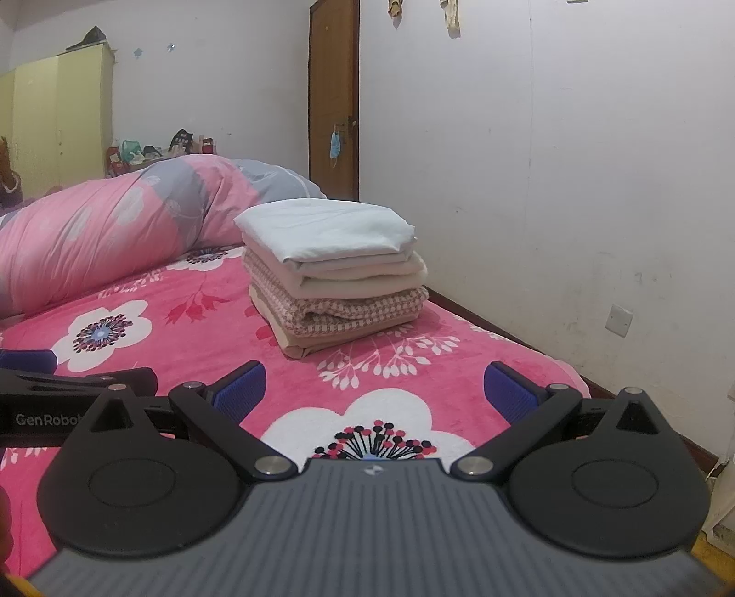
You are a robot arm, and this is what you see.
For this image, determine the depth of the pink flowered bed at x=193, y=335. In millimetres, please. Reply in plain English. The depth of the pink flowered bed at x=193, y=335 is 538mm.
For this image, determine the depth of the spot at x=353, y=306. In millimetres, please. Reply in plain English. The depth of the spot at x=353, y=306 is 489mm.
For this image, determine the depth of the brown door at x=333, y=96. In millimetres, please. Reply in plain English. The depth of the brown door at x=333, y=96 is 2149mm.
